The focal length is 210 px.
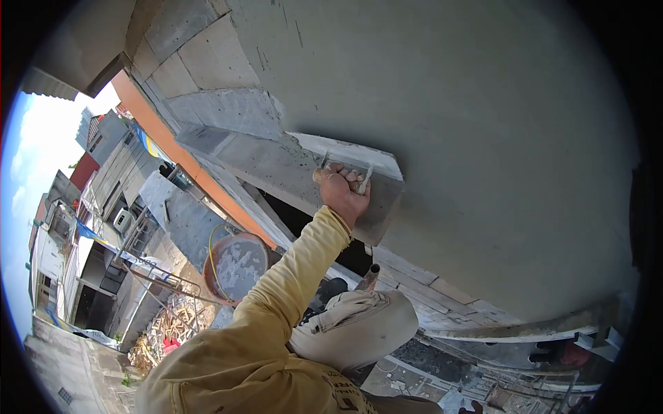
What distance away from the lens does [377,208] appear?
415 mm

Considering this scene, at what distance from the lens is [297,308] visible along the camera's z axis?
309mm

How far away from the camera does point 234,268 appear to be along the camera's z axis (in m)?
0.695

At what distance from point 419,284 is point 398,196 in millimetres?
662

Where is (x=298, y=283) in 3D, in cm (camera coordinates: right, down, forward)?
(-3.7, 10.0, 30.7)

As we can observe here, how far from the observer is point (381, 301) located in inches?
14.79

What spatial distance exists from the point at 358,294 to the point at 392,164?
10.58 inches

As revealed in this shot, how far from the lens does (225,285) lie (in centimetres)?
67.6

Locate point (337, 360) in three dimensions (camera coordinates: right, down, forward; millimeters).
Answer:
(31, 302, 370)

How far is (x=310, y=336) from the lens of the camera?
390 millimetres

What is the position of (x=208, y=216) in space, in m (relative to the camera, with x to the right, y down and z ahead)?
(-0.637, -0.002, 1.066)

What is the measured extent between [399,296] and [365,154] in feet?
0.931

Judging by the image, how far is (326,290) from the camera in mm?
707

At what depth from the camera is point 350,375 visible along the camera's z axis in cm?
57.1

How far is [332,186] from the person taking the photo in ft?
1.168

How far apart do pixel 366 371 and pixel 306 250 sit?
55.3 centimetres
